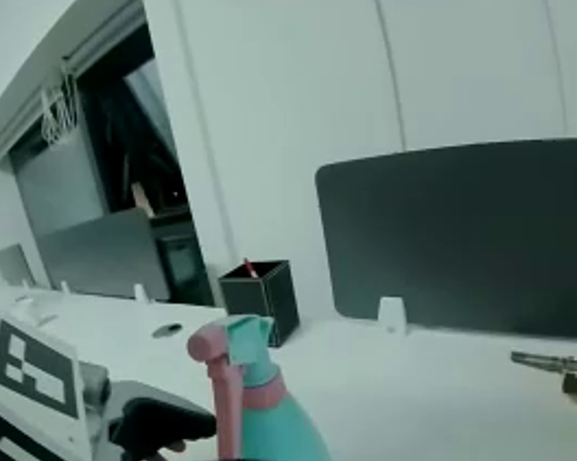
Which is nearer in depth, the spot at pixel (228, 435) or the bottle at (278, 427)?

spot at pixel (228, 435)

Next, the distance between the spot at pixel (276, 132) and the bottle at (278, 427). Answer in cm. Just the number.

66.5

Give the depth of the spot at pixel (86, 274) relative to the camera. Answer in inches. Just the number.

36.8

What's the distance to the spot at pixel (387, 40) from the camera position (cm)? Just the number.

60.3

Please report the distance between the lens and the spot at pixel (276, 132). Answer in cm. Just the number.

74.6

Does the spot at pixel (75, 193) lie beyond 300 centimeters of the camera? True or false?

False

